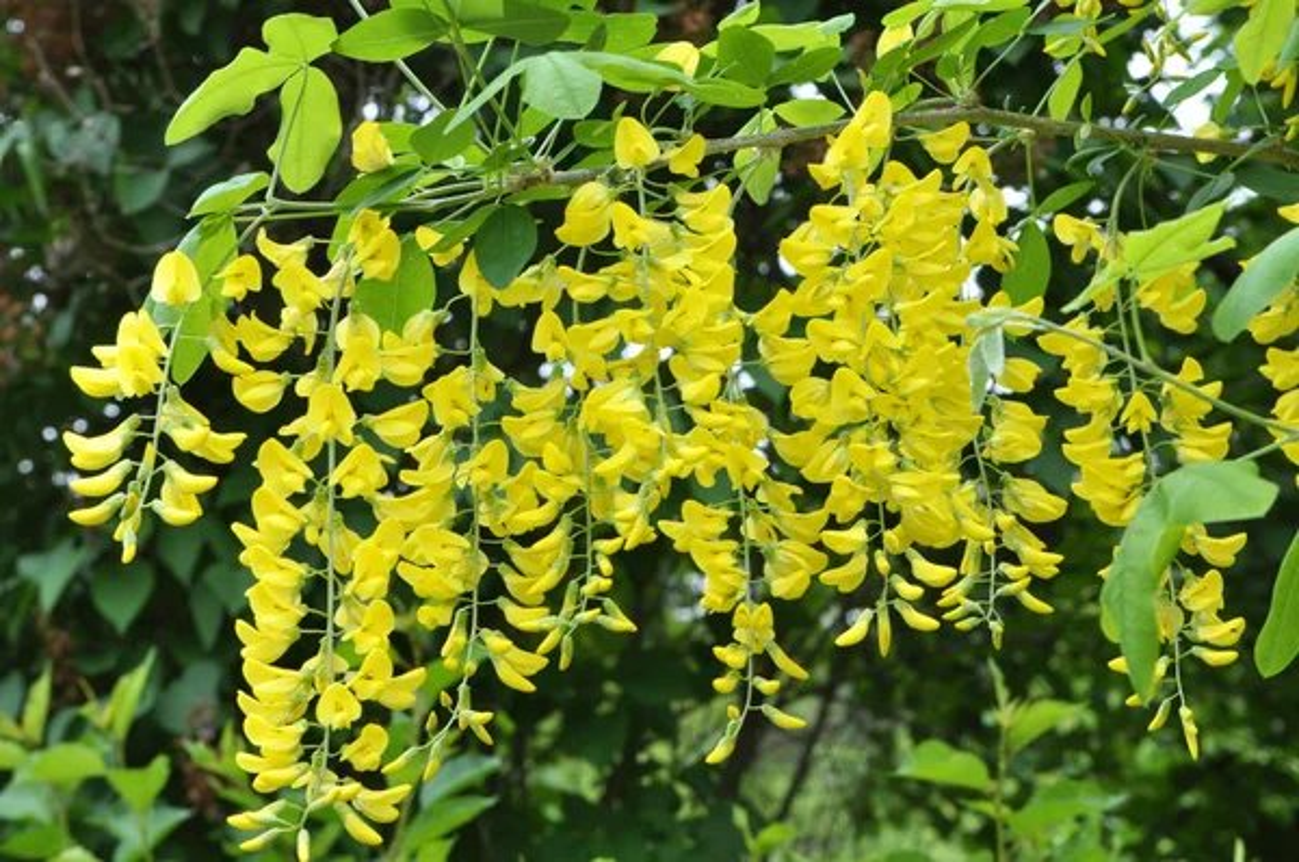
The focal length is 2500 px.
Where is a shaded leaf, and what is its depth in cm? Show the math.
Pixel: (230, 92)
Opposite edges: (167, 133), (284, 57)
Span in the image = √((284 − 167)² + (133 − 57)²) = 140 px
Actual span ≈ 4.9 cm
Distance = focal length × actual span / span in the image = 2500 × 4.9 / 140 = 87.5 cm
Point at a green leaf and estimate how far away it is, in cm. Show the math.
Pixel: (1163, 542)
Opposite edges: (1120, 646), (1224, 462)
Span in the image = √((1224 − 1120)² + (646 − 462)²) = 211 px
Actual span ≈ 6.1 cm
Distance = focal length × actual span / span in the image = 2500 × 6.1 / 211 = 72.3 cm
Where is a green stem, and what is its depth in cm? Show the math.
Pixel: (1155, 373)
Opposite edges: (1007, 312), (1297, 434)
Span in the image = √((1297 − 1007)² + (434 − 312)²) = 315 px
Actual span ≈ 9.9 cm
Distance = focal length × actual span / span in the image = 2500 × 9.9 / 315 = 78.6 cm
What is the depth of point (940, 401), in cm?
86.9
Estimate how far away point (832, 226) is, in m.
0.838
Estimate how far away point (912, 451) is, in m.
0.857
